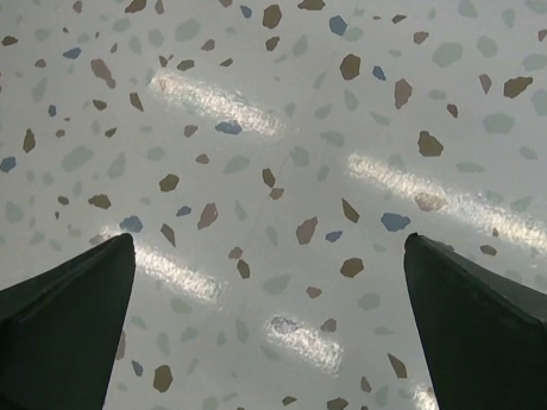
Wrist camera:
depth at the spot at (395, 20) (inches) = 13
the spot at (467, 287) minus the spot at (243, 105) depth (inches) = -9
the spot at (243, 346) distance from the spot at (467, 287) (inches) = 10
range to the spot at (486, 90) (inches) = 12
